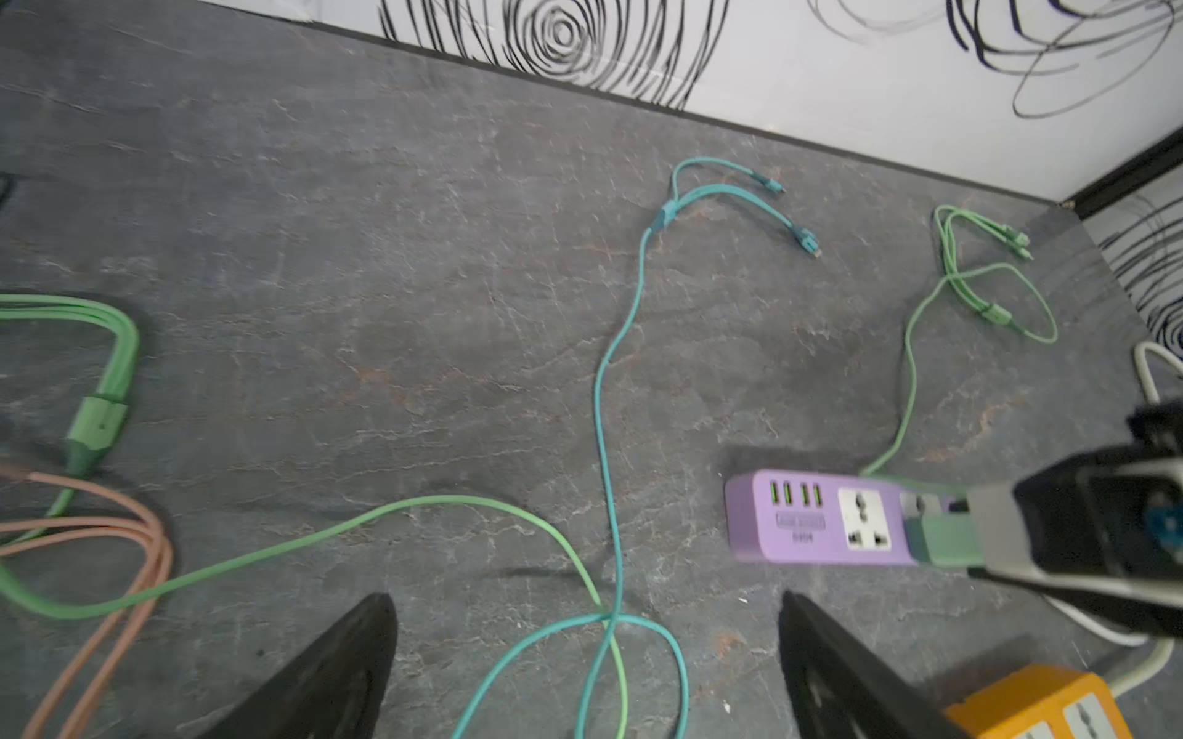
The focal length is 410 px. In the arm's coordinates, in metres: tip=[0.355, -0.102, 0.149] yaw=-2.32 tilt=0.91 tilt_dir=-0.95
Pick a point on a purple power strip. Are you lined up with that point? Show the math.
Purple power strip: at (798, 516)
Going straight down, the gripper lands at: (513, 591)
Offset right in the image ≈ 0.164 m
Offset up in the image ≈ 0.037 m
Image right, in the arm's axes = (cos(yaw), sin(yaw)) = (cos(-2.32), sin(-2.32)) = (-0.681, -0.732)
Image up, in the arm's axes = (-sin(yaw), cos(yaw)) = (0.732, -0.681)
Move = offset right × image right + offset up × image up = 0.164 × (-0.681, -0.732) + 0.037 × (0.732, -0.681) = (-0.085, -0.145) m
Goal = tip + move = (0.355, -0.102) + (-0.085, -0.145) = (0.270, -0.247) m
Distance to move = √((-0.085)² + (-0.145)²) = 0.168 m
Lined up (within 0.02 m)? 0.168 ≥ 0.02, so no
